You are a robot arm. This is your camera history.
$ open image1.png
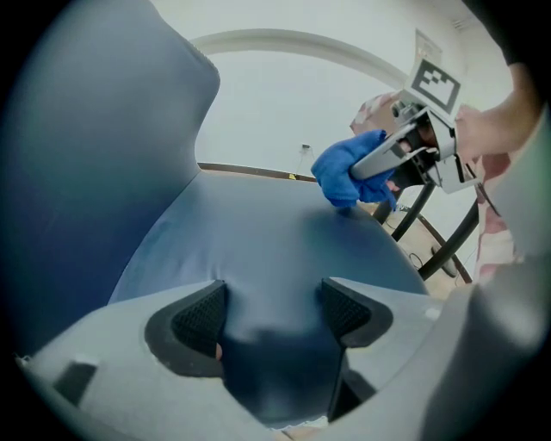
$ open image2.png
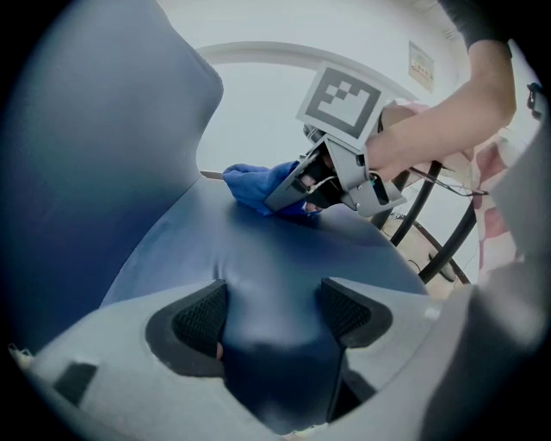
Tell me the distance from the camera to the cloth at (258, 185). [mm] 173mm
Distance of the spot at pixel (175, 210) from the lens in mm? 165mm
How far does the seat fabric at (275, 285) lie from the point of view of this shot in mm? 108mm
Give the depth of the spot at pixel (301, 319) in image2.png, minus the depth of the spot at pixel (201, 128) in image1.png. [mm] -1080mm
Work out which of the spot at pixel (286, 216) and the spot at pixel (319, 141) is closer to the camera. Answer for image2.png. the spot at pixel (319, 141)
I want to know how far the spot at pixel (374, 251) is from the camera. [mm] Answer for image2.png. 160mm
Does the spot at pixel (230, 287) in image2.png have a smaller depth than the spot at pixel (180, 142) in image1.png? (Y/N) Y
